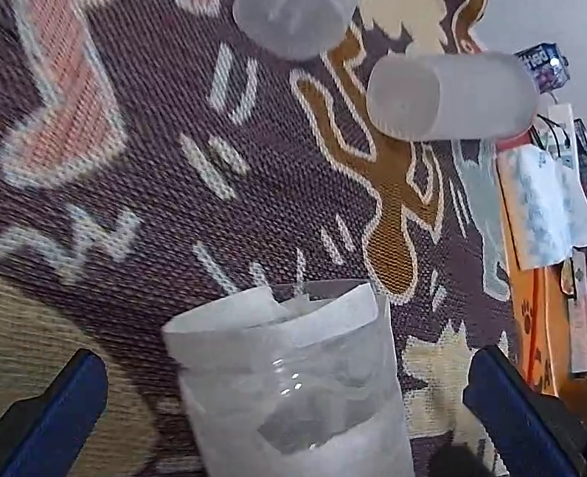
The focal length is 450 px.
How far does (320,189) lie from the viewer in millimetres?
229

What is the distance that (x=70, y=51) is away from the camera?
5.59 inches

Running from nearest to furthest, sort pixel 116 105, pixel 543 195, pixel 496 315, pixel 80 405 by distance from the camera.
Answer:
pixel 80 405 < pixel 116 105 < pixel 496 315 < pixel 543 195

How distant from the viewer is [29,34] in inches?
5.12

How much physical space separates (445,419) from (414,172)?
0.174 m

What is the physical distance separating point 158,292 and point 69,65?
89mm

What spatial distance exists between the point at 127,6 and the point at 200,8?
0.042 meters

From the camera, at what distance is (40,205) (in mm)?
127

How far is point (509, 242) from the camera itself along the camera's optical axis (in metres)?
0.472

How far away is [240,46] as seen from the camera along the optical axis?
20.9cm

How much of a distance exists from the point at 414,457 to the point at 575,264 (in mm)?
664

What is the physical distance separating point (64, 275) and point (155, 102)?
3.04 inches

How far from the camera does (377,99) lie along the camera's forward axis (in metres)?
0.277

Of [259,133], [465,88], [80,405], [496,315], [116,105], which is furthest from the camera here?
[496,315]

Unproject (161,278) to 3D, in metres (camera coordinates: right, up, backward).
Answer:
(-0.047, -0.014, -0.156)

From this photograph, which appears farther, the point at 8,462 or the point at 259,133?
the point at 259,133

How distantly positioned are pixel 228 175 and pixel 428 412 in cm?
19.6

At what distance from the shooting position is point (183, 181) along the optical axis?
0.171 meters

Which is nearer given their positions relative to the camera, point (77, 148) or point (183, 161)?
point (77, 148)

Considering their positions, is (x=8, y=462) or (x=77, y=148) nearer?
(x=8, y=462)

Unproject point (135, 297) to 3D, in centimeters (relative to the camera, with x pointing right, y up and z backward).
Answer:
(-5.4, -2.0, -14.7)

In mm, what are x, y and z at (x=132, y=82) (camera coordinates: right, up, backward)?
(-63, 60, -161)

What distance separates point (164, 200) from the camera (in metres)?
0.163
